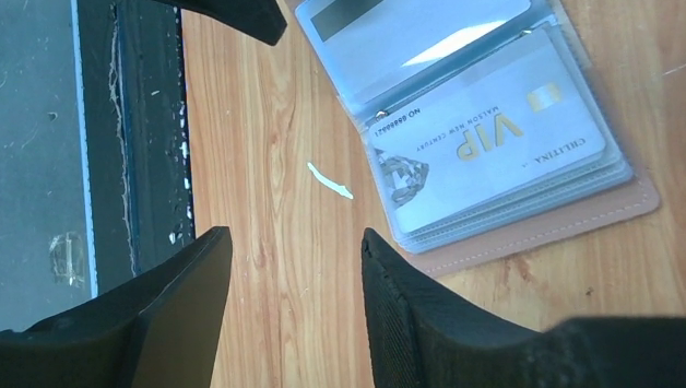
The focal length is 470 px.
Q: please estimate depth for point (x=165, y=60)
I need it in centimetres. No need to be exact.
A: 32 centimetres
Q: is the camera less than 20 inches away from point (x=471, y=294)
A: yep
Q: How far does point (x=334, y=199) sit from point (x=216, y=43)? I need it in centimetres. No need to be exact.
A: 13 centimetres
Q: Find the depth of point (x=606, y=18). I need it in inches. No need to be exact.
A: 7 inches
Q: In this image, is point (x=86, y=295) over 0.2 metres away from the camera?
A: yep
